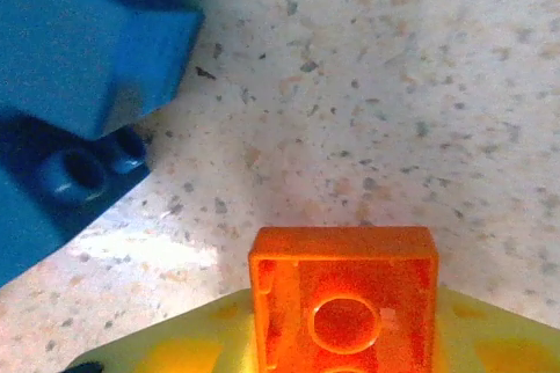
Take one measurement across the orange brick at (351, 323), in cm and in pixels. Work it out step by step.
Real size: about 3.0 cm
Endpoints: (255, 323), (434, 323)
Size in pixels = 434 - 255 = 179 px
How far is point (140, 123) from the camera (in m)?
0.094
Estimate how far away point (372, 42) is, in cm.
8.9
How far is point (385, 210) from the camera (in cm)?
9.9
